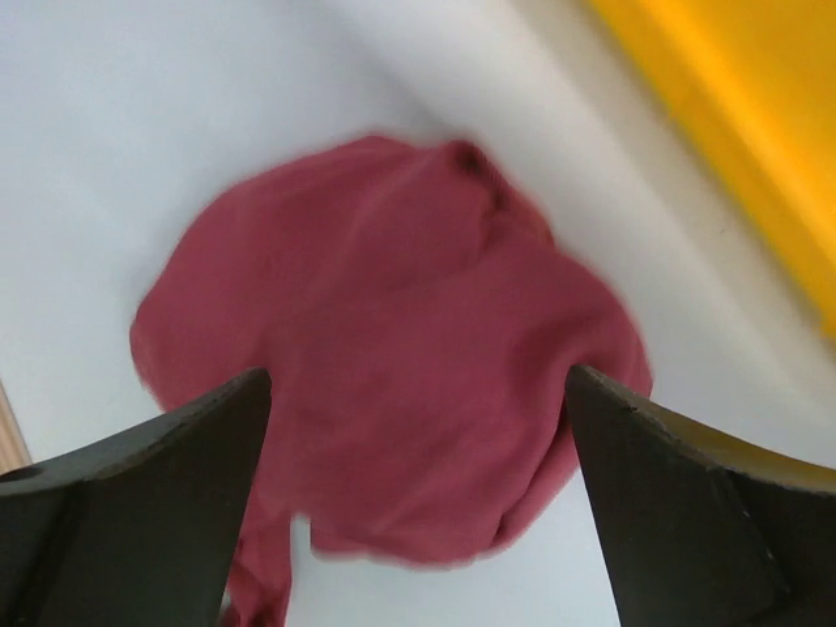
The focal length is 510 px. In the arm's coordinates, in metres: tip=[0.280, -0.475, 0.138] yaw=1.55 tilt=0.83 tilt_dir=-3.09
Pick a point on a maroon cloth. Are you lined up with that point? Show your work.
Maroon cloth: at (408, 301)
Spot straight below the gripper: (430, 354)
Offset right in the picture ≈ -0.009 m
Offset up in the picture ≈ 0.021 m
Picture right, in the arm's axes = (cos(yaw), sin(yaw)) = (cos(1.55), sin(1.55)) = (0.021, 1.000)
Picture up, in the arm's axes = (-sin(yaw), cos(yaw)) = (-1.000, 0.021)
Move = offset right · picture right + offset up · picture up = -0.009 · (0.021, 1.000) + 0.021 · (-1.000, 0.021) = (-0.021, -0.009) m
New position = tip + move = (0.280, -0.475) + (-0.021, -0.009) = (0.259, -0.484) m
Length of the move = √((-0.021)² + (-0.009)²) = 0.023 m
Lined up (within 0.02 m)? 0.023 ≥ 0.02, so no
